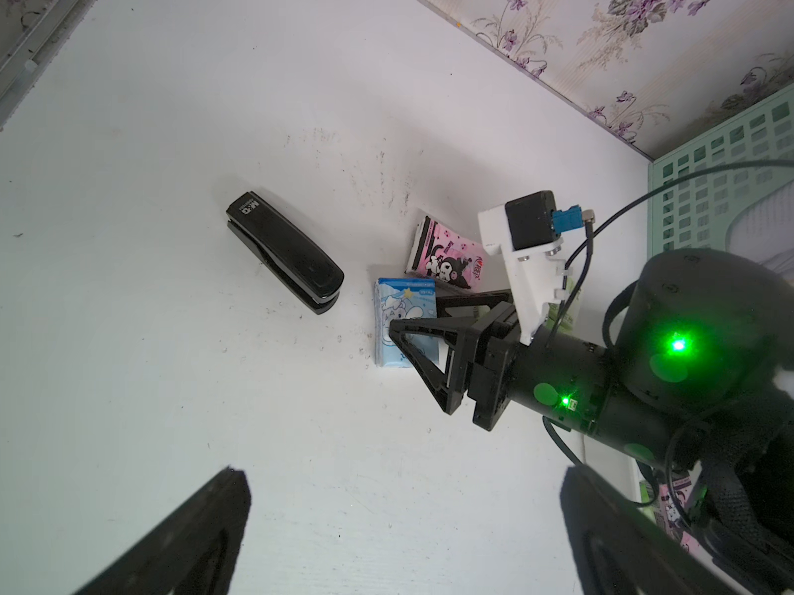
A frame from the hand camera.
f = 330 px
**Question:** How much do the fingers need to go left or right to get in line with the black stapler in inches? Use signs: + is left.
**Answer:** 3.6

**Question:** From this vantage point, how far off is the black stapler in inches?
**Answer:** 10.0

